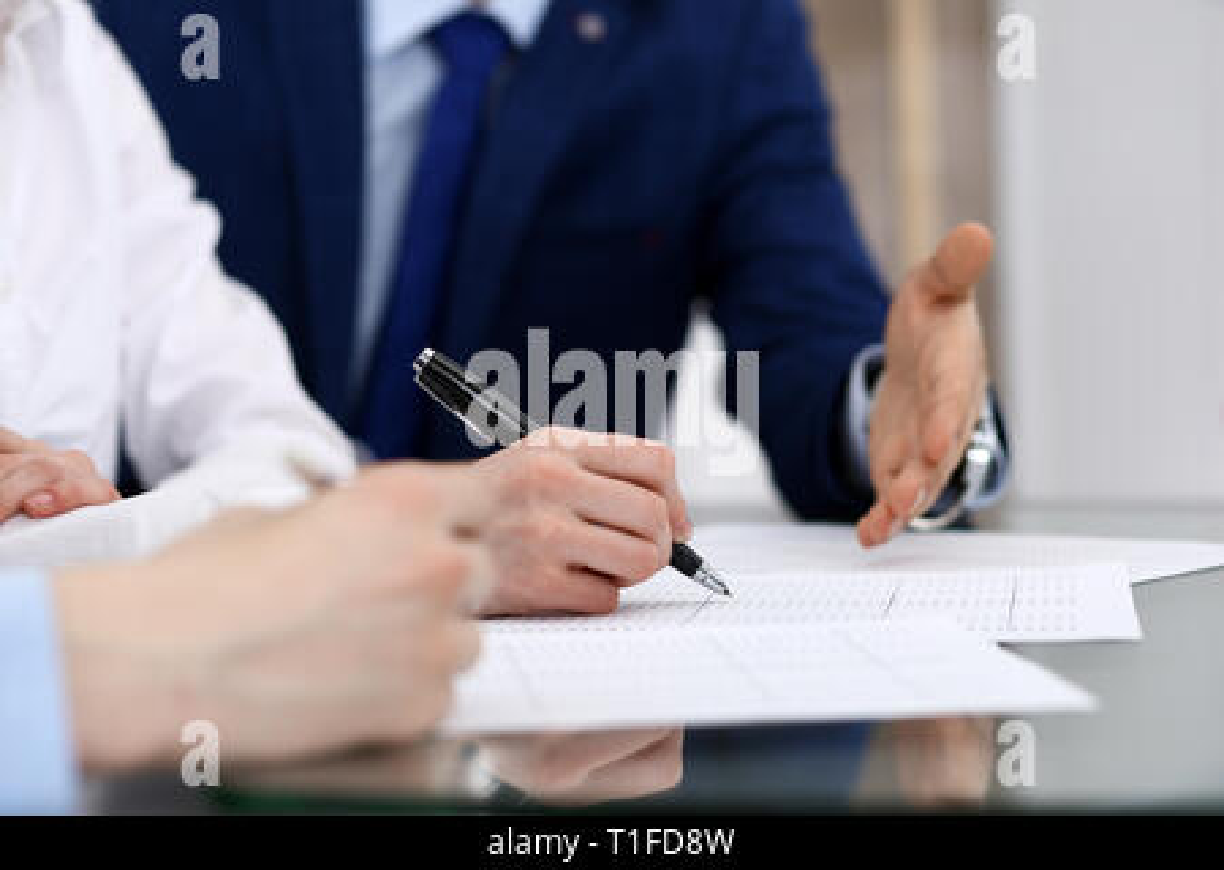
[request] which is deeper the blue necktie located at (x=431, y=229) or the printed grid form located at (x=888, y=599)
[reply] the blue necktie
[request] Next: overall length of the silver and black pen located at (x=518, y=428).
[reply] 0.149 metres
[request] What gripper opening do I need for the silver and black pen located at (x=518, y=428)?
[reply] 0.012 metres
